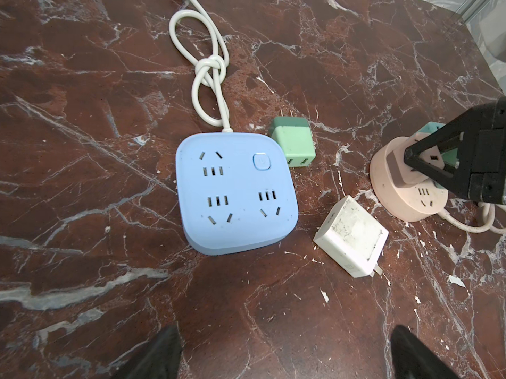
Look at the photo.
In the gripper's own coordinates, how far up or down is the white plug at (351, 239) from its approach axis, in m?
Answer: 0.037 down
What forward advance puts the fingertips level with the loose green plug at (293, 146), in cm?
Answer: 18.0
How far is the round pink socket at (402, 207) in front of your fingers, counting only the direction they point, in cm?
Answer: 18.6
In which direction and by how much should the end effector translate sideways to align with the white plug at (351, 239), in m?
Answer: 0.062 to the right
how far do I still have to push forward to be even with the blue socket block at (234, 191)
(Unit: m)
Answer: 0.120
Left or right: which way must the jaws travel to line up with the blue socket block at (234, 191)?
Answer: left
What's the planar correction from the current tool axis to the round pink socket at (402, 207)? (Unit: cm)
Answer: 13.8 to the right, 3.7 down
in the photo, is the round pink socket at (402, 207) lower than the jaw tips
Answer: no
